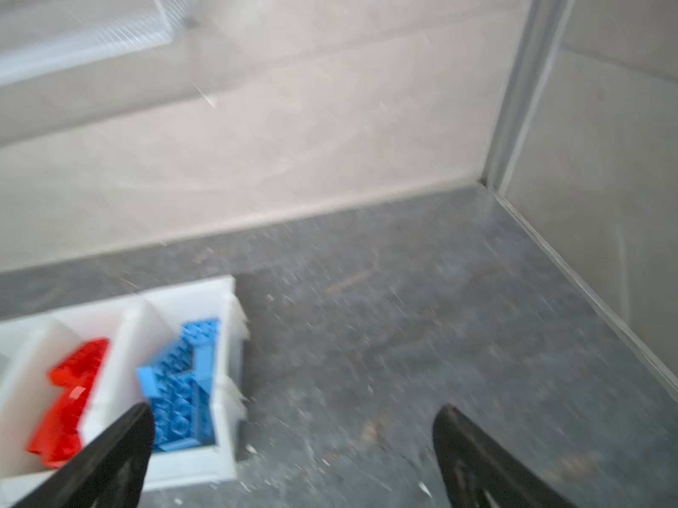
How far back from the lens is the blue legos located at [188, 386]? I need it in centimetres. 27.2 cm
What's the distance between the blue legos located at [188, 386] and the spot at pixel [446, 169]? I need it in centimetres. 51.1 cm
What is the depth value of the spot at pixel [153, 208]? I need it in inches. 19.1 in
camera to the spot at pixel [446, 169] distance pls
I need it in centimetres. 54.3 cm
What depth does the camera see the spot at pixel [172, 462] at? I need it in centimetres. 23.0 cm
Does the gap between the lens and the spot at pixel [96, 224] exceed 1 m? no
